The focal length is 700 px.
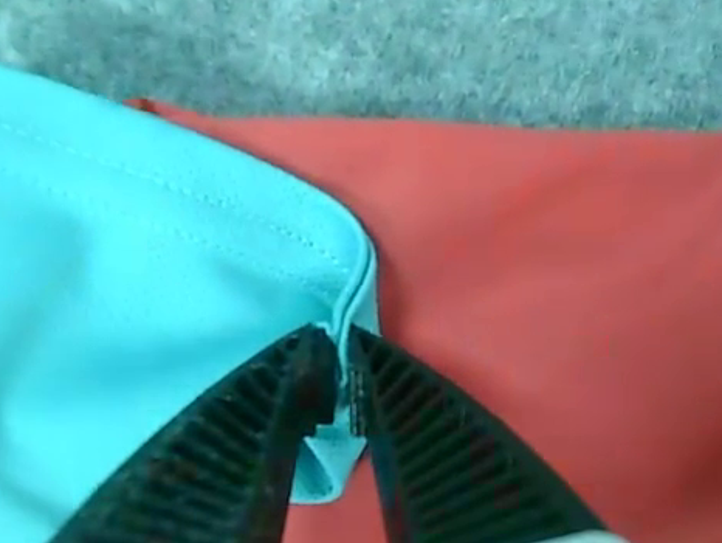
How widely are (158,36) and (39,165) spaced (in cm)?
3.2

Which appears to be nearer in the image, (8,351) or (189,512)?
(189,512)

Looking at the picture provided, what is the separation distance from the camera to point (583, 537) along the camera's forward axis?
0.266ft

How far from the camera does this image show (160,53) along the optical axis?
0.439 feet

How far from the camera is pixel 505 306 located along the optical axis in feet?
0.47

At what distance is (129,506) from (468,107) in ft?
0.31

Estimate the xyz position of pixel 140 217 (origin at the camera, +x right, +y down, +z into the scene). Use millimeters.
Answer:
(-41, -10, 131)

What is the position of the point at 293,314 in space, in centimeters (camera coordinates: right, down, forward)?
(-1.3, 0.8, 13.4)

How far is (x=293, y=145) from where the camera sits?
133 millimetres

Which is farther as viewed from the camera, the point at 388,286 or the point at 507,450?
the point at 388,286

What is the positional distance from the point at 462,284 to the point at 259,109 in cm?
5.3

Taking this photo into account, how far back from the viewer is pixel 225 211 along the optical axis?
5.17 inches

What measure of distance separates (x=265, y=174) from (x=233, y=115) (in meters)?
0.02

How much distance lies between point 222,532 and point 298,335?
0.05m

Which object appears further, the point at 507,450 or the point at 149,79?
the point at 149,79

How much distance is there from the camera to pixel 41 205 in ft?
0.42

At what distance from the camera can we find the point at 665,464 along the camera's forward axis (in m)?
0.15

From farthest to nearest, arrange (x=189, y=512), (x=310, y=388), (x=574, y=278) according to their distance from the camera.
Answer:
(x=574, y=278) → (x=310, y=388) → (x=189, y=512)

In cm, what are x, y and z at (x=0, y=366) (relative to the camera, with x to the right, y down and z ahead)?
(-6.7, 1.8, 13.5)

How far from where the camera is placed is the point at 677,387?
147 millimetres

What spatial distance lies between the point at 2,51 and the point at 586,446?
13.9 centimetres

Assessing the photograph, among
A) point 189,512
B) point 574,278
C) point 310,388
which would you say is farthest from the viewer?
point 574,278

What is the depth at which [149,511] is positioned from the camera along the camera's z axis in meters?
0.09
